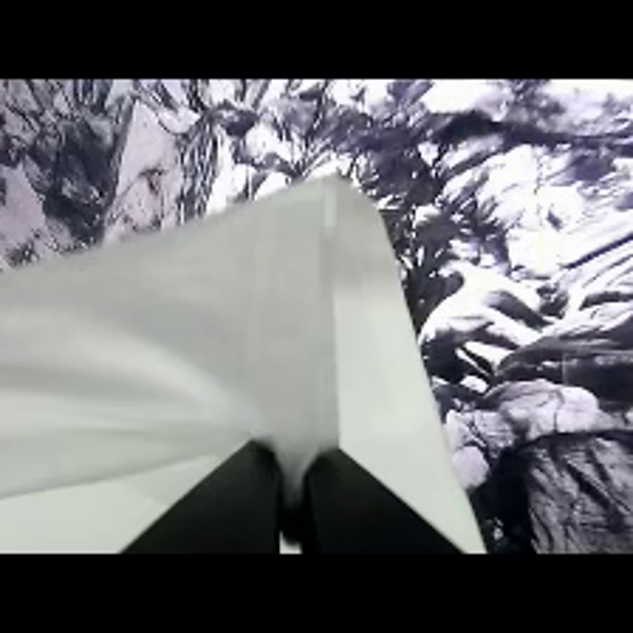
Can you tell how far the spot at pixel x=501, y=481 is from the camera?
29.8 centimeters

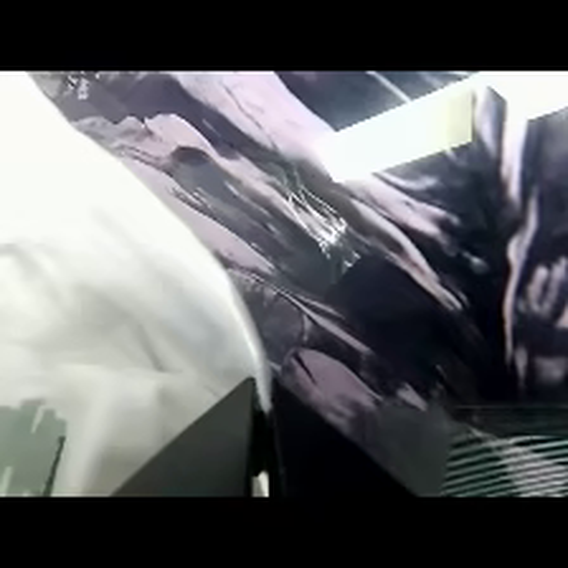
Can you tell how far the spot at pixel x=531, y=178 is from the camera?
10.0 centimeters

